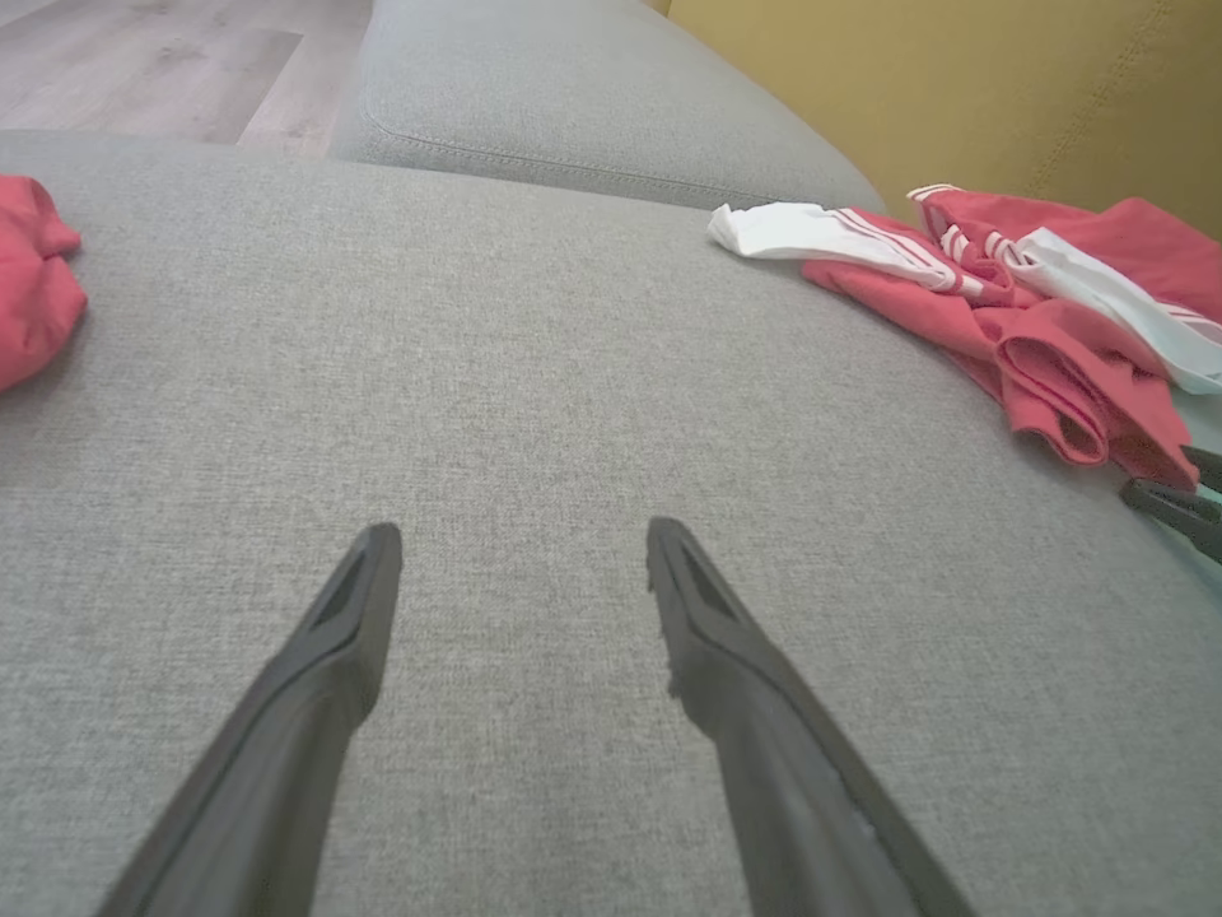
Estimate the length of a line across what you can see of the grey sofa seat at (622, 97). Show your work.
Real size ~ 49.5 cm
Edges: (359, 62), (802, 122)
Size in the image = sqrt((802 - 359)**2 + (122 - 62)**2) = 447 px
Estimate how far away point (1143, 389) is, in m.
0.24
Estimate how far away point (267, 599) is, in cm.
14.8
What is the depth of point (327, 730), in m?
0.07
